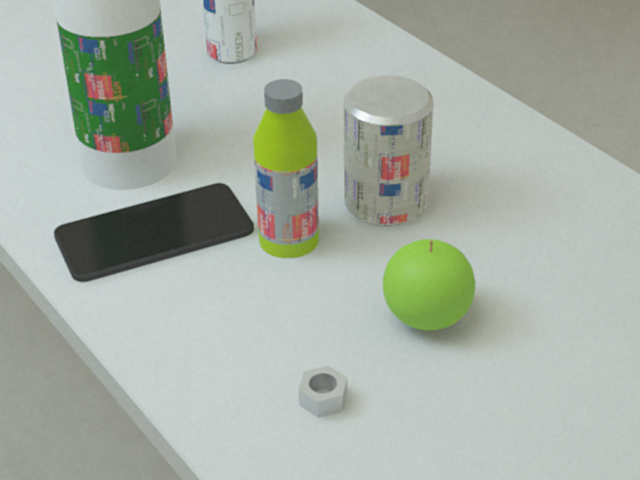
What is the distance between the camera and the bottle @ column 286, row 173? The camera's distance to the bottle @ column 286, row 173 comes out to 95.4cm.
How far from the camera would you say the can @ column 387, row 149 is? In camera coordinates, the can @ column 387, row 149 has a depth of 98.7cm.
If I'm looking through this camera, how far away is the phone @ column 151, row 231? From where the picture was taken, the phone @ column 151, row 231 is about 102.6cm away.
How far is the nut @ column 321, row 400 away from the can @ column 387, row 149? From the nut @ column 321, row 400 to the can @ column 387, row 149 it is 23.4cm.
Which is closer to the camera if you compare the surface at column 261, row 97 and the nut @ column 321, row 400? Of the surface at column 261, row 97 and the nut @ column 321, row 400, the camera is closer to the nut @ column 321, row 400.
